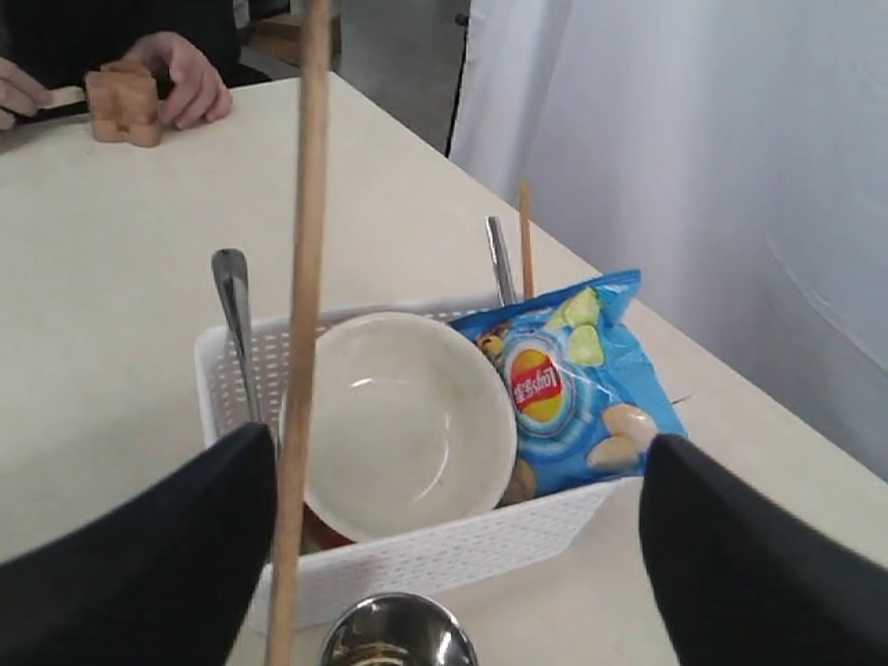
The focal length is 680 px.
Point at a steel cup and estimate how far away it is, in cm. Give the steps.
Position in the image: (398, 638)
Endpoints: (333, 629), (462, 629)
Span in the image = 462 − 333 = 129 px
Actual span ≈ 5.7 cm
Distance from the camera = focal length × actual span / span in the image = 680 × 5.7 / 129 = 30.0 cm
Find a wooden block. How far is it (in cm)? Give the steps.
Position in the image: (132, 104)
Endpoints: (120, 61), (128, 141)
Span in the image = √((128 − 120)² + (141 − 61)²) = 80 px
Actual span ≈ 7.1 cm
Distance from the camera = focal length × actual span / span in the image = 680 × 7.1 / 80 = 60.4 cm
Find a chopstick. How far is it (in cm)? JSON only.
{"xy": [525, 235], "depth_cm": 59.1}
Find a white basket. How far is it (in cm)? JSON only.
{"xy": [415, 555], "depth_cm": 33.3}
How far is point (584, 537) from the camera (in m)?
0.423
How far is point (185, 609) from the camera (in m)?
0.084
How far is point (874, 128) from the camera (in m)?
0.657
